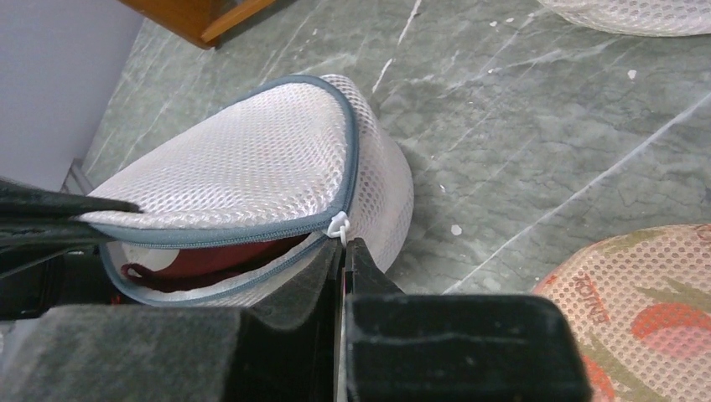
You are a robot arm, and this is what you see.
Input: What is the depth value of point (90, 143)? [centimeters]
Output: 61.4
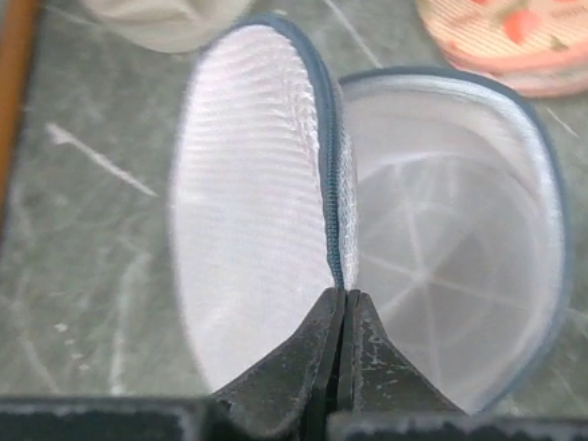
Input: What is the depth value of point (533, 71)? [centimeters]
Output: 34.9
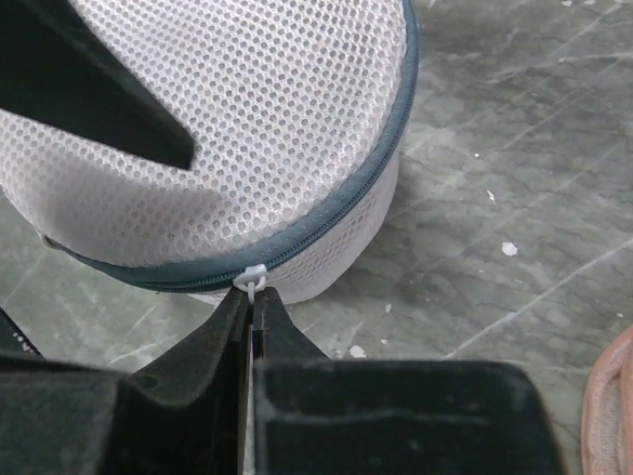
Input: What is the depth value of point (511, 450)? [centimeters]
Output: 3.1
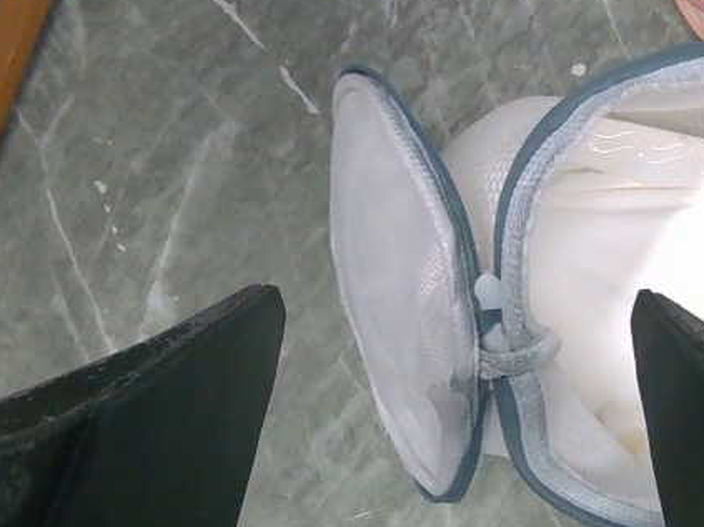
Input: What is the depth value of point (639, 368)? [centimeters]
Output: 13.9
